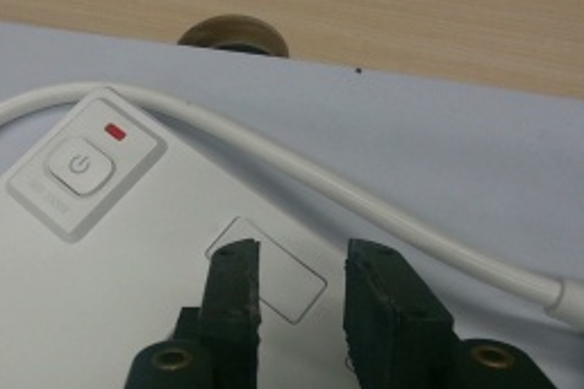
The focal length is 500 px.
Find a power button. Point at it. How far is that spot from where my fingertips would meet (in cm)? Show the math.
Where the fingertips would meet: pixel (297, 280), depth ≈ 11.2 cm
Power button: pixel (80, 167), depth ≈ 13.5 cm
Ahead = object depth - fingertip depth = 13.5 - 11.2 = 2.3 cm
Right of the fingertips ≈ -5.7 cm
Down from the fingertips ≈ -3.0 cm
Distance = √(ahead² + right² + down²) = √(2.3² + (-5.7)² + (-3.0)²) = 6.8 cm
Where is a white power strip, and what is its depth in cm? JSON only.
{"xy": [53, 280], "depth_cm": 12.7}
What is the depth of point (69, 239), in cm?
13.0
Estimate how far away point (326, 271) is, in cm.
12.4
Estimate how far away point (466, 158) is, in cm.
16.1
